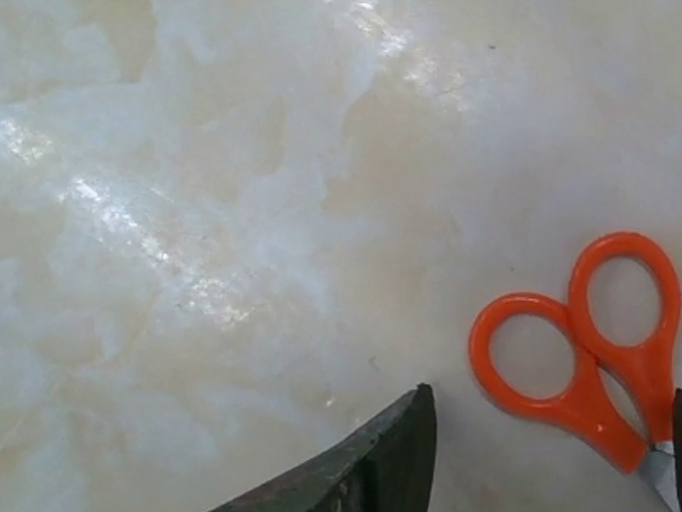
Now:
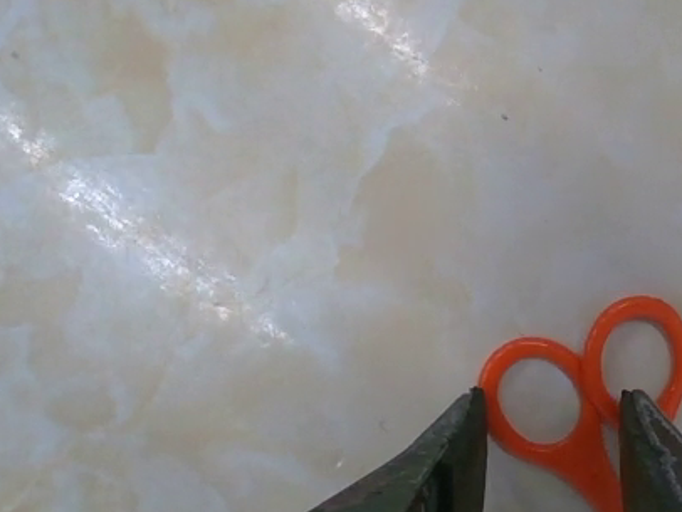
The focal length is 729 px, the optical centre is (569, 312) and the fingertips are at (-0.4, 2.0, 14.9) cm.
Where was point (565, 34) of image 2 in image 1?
out of view
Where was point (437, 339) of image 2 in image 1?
[427, 273]
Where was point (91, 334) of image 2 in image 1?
[77, 268]
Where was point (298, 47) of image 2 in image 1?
out of view
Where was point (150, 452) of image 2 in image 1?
[138, 390]
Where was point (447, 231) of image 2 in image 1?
[435, 162]
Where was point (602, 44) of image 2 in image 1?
out of view
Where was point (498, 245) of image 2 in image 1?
[486, 178]
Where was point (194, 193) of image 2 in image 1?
[179, 123]
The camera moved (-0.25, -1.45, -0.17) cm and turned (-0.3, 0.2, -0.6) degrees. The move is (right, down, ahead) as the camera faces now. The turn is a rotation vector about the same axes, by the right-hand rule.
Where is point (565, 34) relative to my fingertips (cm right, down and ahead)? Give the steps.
In image 1: out of view, so can't triangulate
Estimated depth ≈ 13.9 cm
Right of the camera = (x − centre x) × depth / focal length = (565 − 569) × 13.9 / 729 = -0.1 cm
Down from the camera = (y − centre y) × depth / focal length = (34 − 312) × 13.9 / 729 = -5.3 cm
From the fingertips = (right, down, depth) − fingertips = (-0.1, -5.3, 13.9) − (-0.4, 2.0, 14.9) = (0.3, -7.3, -1.0) cm
Would closing now pinch that exact spot? no
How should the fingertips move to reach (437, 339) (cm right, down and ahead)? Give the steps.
In image 1: (427, 273)
Lens distortion: small
Without the rotation = (427, 273) rotated by (0.3, -0.2, 0.6) degrees = (425, 268)
Shift in y = 268 − 339 = -71 px
Pixels from centre = 268 − 312 = -44 px
Depth = (focal length × move down − pixels from centre × move ahead) / shift = (729 × (-1.45) − (-44) × (-0.17)) / (-71) = (-1057.05 − 7.48) / (-71) = -1064.53 / (-71) = 15.0 cm
Right of the camera = (x − centre x) × depth / focal length = (437 − 569) × 15.0 / 729 = -2.7 cm
Down from the camera = (y − centre y) × depth / focal length = (339 − 312) × 15.0 / 729 = 0.6 cm
From the fingertips = (right, down, depth) − fingertips = (-2.7, 0.6, 15.0) − (-0.4, 2.0, 14.9) = (-2.3, -1.4, 0.1) cm
Would closing now pinch that exact spot? maybe
